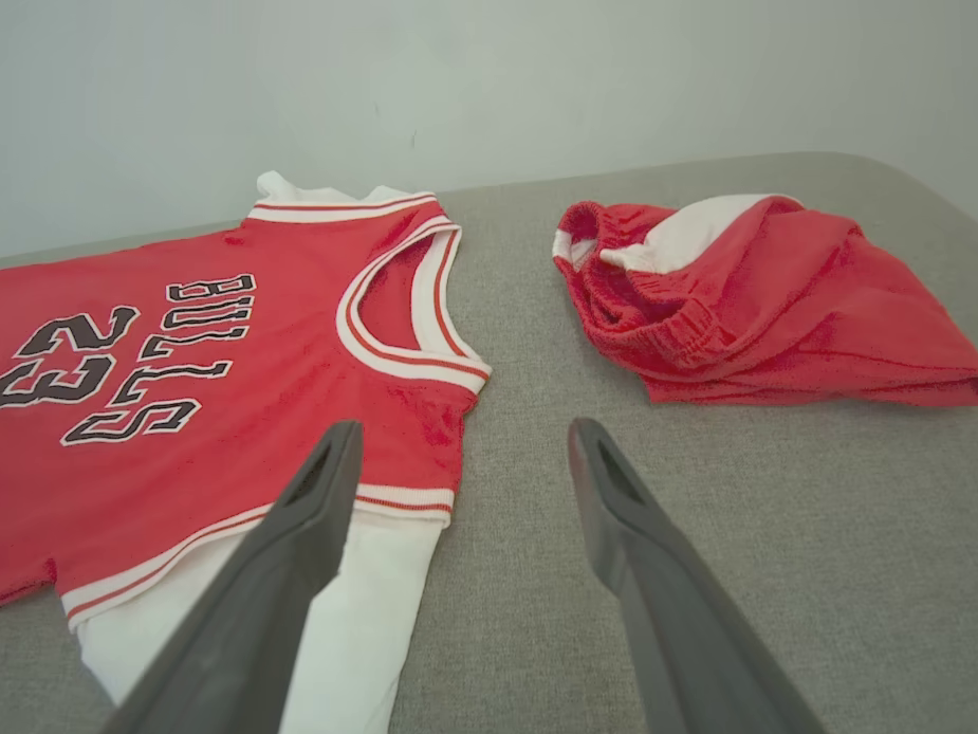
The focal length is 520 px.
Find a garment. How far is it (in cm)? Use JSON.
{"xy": [742, 299], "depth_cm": 22.9}
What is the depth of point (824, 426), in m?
0.222
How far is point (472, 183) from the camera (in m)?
0.593
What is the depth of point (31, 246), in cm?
65.1
